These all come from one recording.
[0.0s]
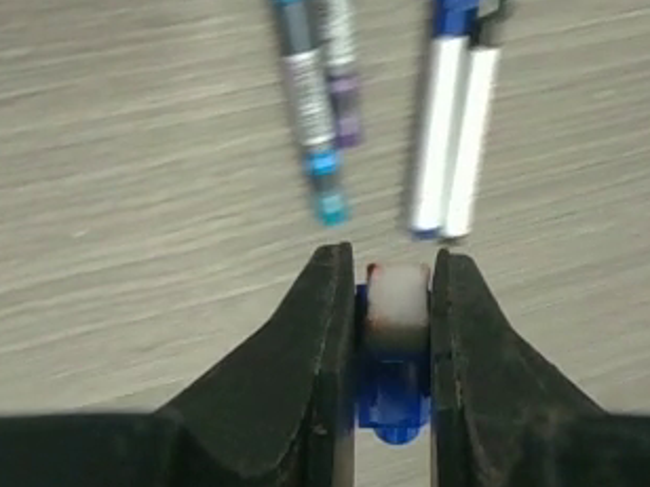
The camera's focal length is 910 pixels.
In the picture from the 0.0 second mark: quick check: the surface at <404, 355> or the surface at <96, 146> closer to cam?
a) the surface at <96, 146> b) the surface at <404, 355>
b
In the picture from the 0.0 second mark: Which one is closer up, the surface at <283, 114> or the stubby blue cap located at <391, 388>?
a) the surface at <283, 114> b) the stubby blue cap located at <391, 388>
b
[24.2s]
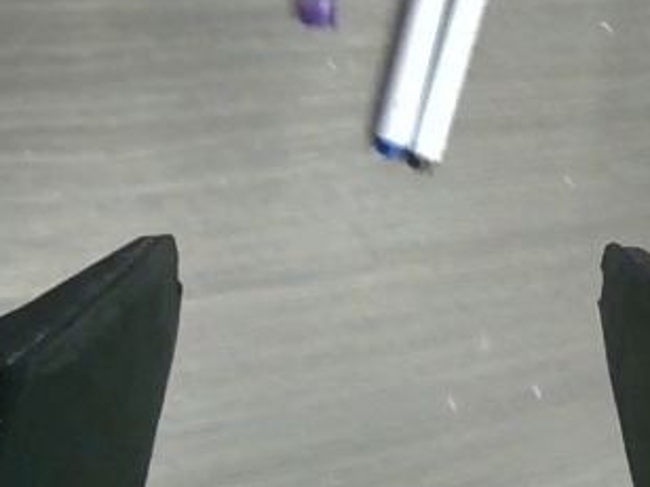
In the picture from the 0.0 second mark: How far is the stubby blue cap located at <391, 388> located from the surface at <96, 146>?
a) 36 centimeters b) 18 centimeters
b
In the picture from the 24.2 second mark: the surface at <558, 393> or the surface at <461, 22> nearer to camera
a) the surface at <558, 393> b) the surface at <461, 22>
b
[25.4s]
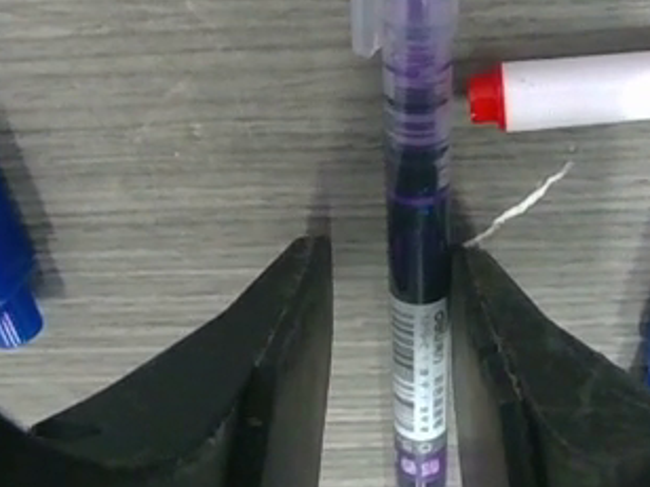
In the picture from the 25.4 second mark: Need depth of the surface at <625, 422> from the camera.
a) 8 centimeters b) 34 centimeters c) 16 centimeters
a
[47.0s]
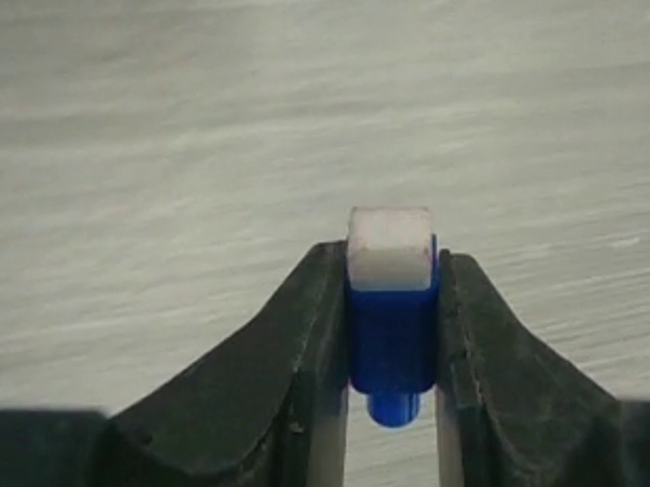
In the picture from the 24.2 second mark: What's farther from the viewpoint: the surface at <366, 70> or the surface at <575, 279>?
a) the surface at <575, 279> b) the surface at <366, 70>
a
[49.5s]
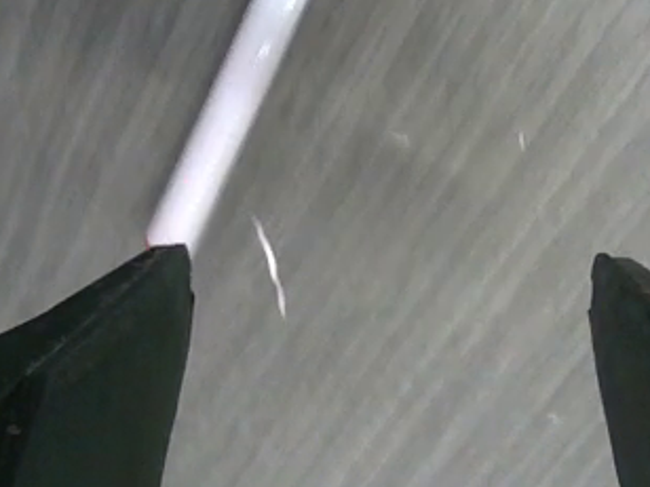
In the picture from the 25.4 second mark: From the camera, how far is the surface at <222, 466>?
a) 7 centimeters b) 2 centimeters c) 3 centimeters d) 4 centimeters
a
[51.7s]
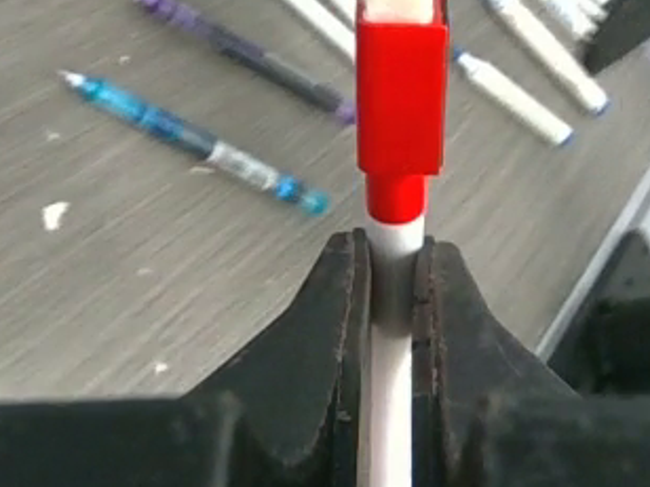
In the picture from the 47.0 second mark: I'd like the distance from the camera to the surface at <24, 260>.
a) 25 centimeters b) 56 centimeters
a
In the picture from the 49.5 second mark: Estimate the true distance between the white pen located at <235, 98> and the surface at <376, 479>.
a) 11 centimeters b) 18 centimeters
a
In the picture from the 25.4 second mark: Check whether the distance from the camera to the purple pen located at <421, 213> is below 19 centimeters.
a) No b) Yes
b
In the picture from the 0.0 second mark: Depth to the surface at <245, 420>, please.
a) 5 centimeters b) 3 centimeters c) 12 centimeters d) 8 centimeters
d
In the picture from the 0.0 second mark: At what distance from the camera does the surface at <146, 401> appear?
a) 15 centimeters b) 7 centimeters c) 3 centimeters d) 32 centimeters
d
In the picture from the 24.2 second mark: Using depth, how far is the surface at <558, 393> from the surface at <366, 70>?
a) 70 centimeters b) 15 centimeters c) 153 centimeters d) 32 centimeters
b
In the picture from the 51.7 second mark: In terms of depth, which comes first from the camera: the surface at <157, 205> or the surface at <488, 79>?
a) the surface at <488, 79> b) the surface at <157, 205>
b
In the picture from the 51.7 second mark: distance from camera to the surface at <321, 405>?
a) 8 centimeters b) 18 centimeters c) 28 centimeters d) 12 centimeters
a
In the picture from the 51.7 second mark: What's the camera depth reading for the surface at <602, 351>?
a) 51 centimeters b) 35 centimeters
a
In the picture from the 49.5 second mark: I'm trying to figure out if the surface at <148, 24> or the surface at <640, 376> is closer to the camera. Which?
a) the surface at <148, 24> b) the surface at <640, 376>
b
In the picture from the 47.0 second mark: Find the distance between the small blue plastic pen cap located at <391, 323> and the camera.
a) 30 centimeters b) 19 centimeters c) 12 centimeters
c
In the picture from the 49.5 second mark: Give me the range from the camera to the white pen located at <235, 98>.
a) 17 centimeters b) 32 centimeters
a
